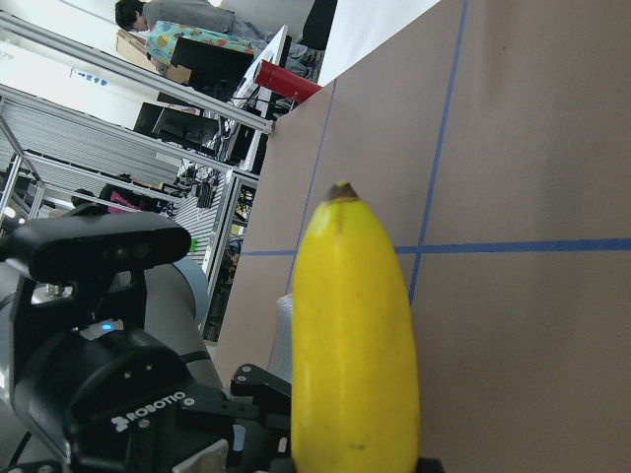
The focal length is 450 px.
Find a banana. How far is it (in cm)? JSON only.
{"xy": [356, 416], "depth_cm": 13.2}
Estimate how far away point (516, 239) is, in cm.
45.4
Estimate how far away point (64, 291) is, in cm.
24.8
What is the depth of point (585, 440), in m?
0.345
